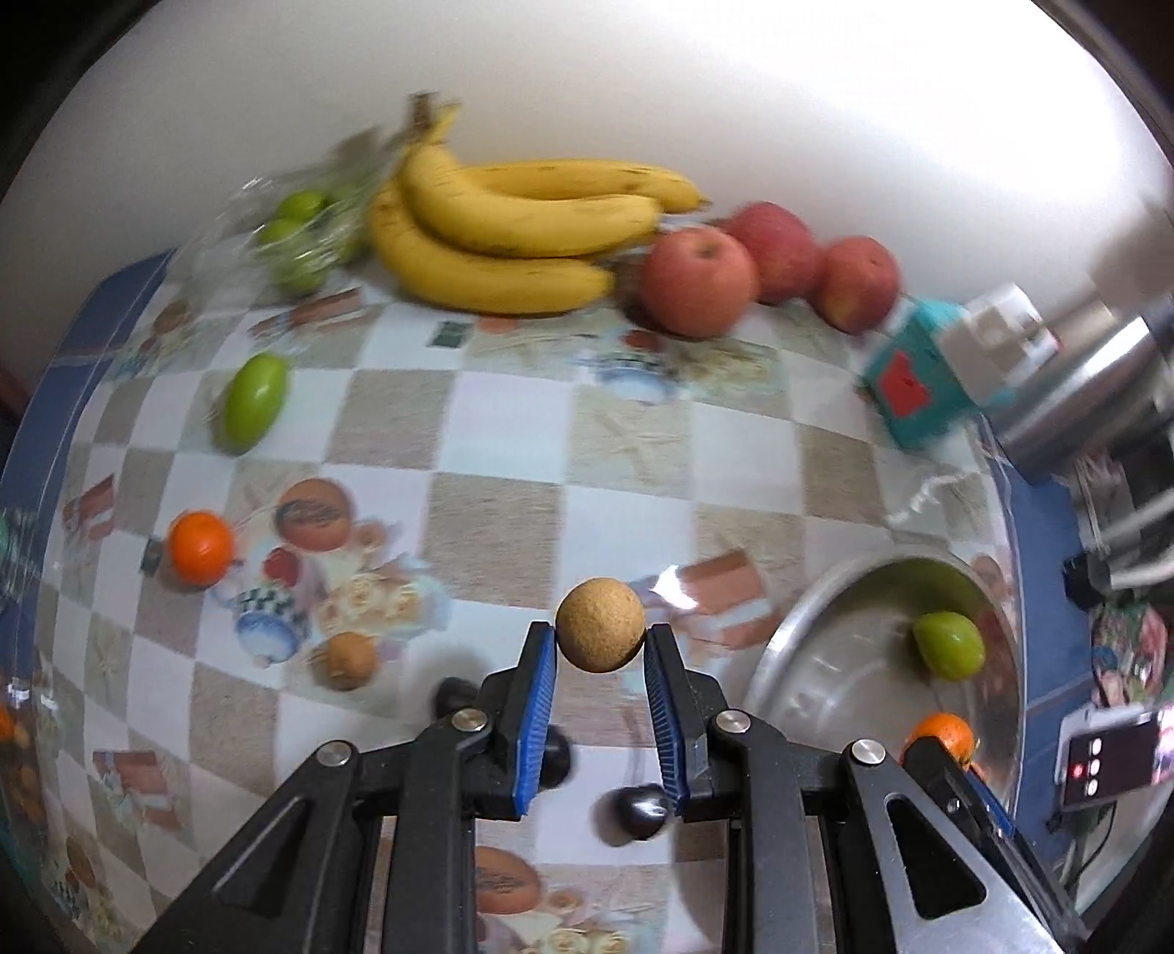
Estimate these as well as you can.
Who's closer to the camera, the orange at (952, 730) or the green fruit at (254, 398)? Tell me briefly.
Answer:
That's the orange.
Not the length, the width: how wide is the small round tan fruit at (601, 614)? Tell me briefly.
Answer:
0.024m or so.
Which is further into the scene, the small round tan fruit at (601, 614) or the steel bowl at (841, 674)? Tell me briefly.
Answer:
That's the steel bowl.
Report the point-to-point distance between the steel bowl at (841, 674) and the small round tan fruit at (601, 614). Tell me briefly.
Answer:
Close to 0.171m.
